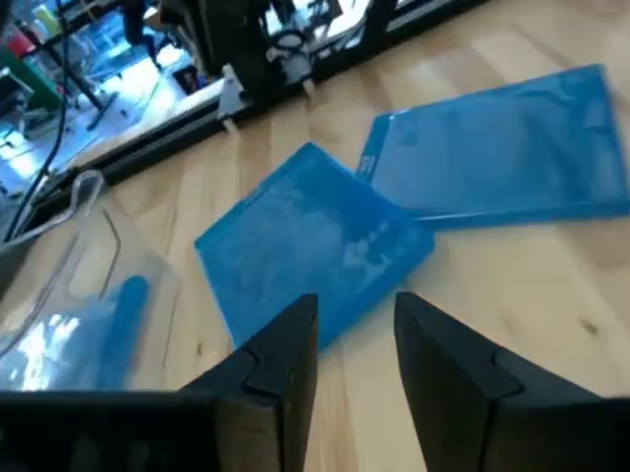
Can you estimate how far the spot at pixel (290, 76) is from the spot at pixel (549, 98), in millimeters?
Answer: 309 mm
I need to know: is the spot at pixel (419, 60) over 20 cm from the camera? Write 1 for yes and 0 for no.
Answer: 1
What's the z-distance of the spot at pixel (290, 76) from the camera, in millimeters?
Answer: 516 mm
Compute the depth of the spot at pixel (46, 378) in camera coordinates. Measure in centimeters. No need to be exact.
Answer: 34 cm
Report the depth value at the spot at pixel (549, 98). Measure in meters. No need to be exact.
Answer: 0.30 m
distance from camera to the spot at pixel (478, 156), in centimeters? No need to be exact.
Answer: 29 cm
